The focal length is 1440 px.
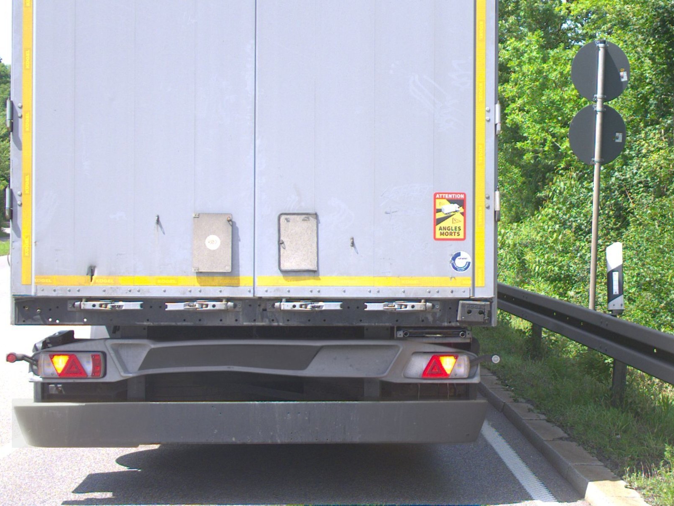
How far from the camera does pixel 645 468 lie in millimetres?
8470

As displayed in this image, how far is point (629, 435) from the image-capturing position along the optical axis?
9.73 metres

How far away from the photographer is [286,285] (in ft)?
24.5

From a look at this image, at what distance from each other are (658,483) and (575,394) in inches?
125

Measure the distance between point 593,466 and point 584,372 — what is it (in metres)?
4.74

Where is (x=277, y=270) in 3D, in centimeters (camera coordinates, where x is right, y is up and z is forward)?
(-32, -9, 778)

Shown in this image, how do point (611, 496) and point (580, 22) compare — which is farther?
point (580, 22)

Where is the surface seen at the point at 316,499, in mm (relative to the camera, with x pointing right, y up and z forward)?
(-111, -1353, 7997)

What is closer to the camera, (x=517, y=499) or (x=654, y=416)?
(x=517, y=499)

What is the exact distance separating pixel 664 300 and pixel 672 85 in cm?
648

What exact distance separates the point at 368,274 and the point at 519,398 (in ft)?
14.5

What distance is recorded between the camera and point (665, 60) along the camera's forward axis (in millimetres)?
19677

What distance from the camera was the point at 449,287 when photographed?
750 cm

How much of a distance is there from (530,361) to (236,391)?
6470 millimetres

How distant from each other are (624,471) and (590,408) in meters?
2.36

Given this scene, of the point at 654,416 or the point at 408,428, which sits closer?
the point at 408,428

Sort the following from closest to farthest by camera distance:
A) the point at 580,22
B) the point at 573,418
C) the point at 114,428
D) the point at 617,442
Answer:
the point at 114,428 → the point at 617,442 → the point at 573,418 → the point at 580,22

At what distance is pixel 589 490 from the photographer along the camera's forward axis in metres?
8.01

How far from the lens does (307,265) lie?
779 centimetres

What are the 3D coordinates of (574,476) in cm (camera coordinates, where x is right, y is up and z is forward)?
(141, -131, 852)

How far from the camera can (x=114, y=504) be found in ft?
25.8

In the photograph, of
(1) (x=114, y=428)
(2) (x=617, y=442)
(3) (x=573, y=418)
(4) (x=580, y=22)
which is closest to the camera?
(1) (x=114, y=428)

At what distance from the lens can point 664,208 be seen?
64.0ft
